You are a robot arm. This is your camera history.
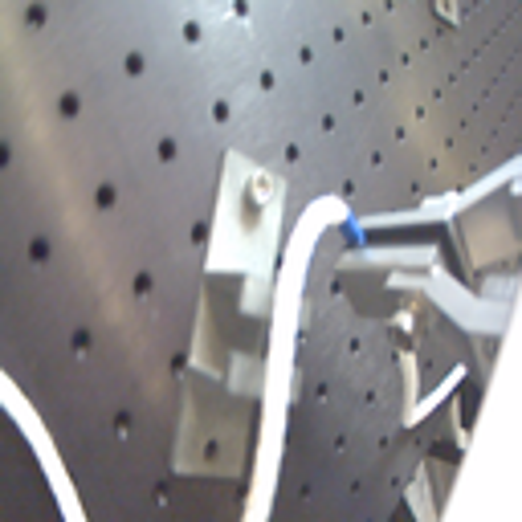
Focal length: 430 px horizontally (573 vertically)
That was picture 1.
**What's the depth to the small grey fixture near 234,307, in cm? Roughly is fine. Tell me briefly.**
About 13 cm.

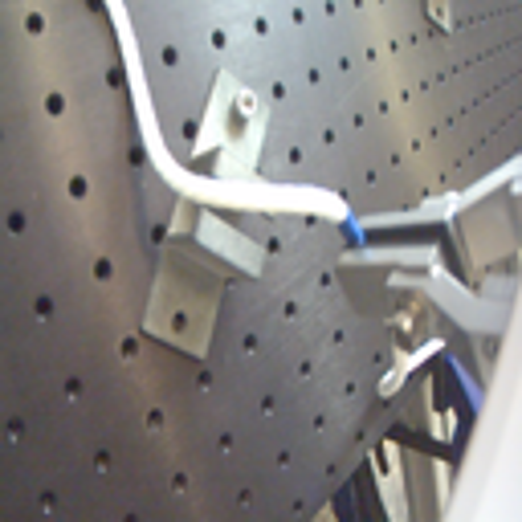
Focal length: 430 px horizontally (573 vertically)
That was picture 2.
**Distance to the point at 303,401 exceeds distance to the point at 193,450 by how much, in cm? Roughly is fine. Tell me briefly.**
3 cm more distance.

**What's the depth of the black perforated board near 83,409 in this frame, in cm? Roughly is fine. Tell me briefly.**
14 cm or so.

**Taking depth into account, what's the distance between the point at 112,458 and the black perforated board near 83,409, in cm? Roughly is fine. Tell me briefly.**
My estimate is 2 cm.

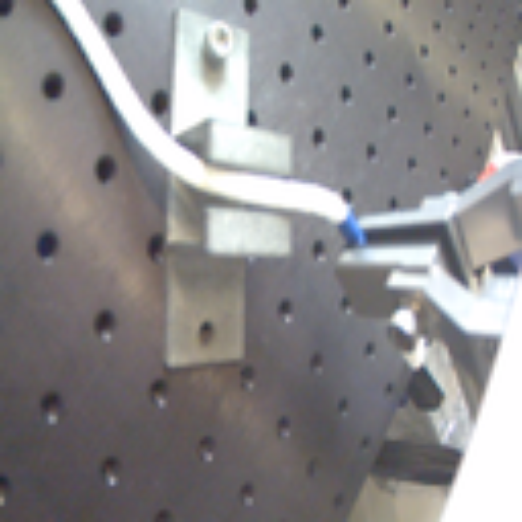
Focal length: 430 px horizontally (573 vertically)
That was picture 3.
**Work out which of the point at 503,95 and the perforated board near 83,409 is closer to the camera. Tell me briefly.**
The perforated board near 83,409 is closer.

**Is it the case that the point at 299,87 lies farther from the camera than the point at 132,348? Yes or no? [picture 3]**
yes

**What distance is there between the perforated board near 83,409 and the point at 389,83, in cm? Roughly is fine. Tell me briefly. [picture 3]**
Around 17 cm, point to point.

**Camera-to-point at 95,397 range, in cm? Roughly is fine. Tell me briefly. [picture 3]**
Approximately 12 cm.

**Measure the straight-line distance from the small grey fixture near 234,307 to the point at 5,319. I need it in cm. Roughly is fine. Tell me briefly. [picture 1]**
~7 cm

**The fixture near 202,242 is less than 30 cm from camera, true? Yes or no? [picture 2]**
yes

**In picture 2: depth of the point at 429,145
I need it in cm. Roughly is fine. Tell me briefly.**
27 cm.

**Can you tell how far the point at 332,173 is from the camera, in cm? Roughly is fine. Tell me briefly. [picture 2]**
The depth is 21 cm.

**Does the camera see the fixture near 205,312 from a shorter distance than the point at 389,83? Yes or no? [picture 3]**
yes

